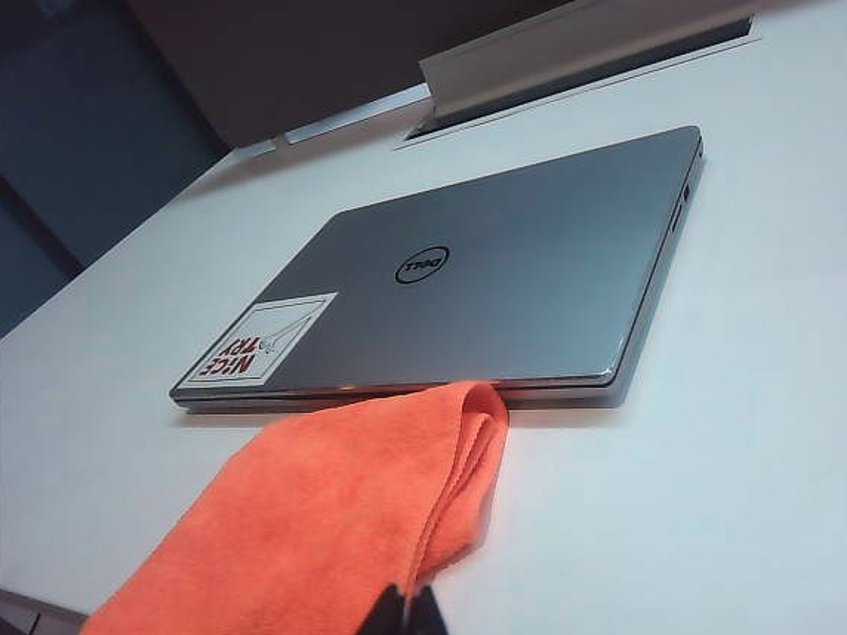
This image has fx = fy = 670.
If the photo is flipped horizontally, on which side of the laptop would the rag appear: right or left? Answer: Right
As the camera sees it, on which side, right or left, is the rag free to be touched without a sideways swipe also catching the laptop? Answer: Left
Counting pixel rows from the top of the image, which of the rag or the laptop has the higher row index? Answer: The rag
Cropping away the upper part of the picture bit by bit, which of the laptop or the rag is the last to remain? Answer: The rag
